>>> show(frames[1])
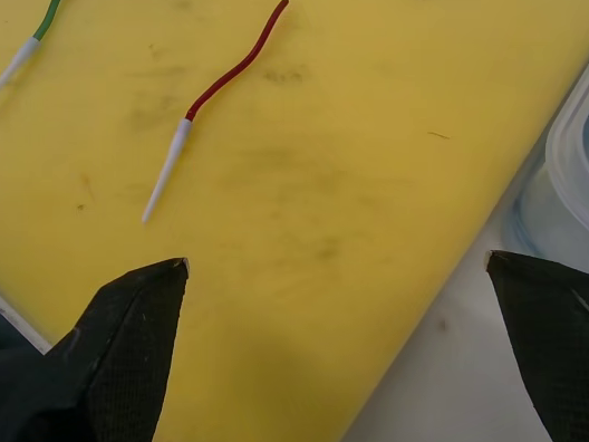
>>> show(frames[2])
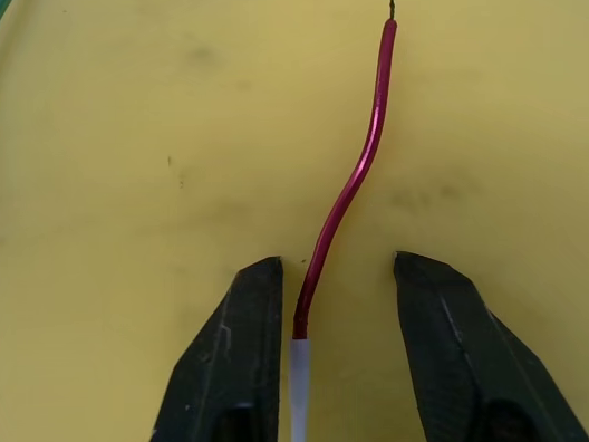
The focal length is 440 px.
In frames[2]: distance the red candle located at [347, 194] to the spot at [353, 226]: 8 millimeters
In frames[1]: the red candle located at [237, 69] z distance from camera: 180 millimeters
